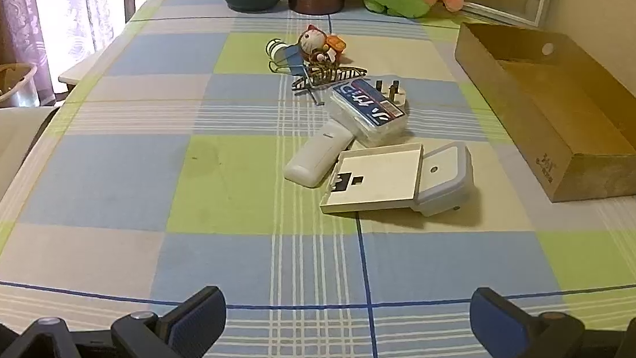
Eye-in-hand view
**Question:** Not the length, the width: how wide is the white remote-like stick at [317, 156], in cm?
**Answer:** 3.7cm

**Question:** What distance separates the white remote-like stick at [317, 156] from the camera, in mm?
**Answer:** 433mm

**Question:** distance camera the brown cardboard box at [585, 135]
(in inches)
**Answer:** 21.0in

